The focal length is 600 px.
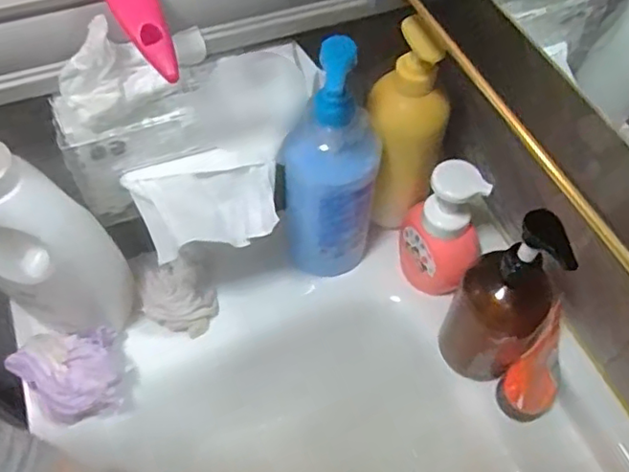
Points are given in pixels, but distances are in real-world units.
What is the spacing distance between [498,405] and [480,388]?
23mm

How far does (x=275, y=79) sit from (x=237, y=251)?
0.19 meters

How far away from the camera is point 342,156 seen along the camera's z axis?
52.2 centimetres

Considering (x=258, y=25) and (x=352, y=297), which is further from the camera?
(x=352, y=297)

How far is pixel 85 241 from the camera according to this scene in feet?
1.61

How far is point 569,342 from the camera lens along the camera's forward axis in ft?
1.80

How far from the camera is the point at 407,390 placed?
589mm

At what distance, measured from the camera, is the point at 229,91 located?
51.9cm

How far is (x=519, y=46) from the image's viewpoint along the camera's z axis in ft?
1.78

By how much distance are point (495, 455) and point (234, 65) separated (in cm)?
43.0

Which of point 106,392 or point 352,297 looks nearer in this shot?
point 106,392

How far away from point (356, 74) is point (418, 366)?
0.29 m

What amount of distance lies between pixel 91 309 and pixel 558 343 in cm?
42.9

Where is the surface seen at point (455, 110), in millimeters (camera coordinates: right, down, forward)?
(141, -126, 606)

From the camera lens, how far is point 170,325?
0.60m

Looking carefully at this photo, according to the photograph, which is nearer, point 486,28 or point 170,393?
point 486,28

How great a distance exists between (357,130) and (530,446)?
33.3 centimetres

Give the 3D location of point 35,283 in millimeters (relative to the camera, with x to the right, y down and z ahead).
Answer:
(-235, 41, 507)

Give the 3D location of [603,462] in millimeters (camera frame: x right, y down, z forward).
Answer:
(258, 202, 526)

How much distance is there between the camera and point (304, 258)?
0.62 meters

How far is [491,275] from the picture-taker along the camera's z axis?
1.653 ft
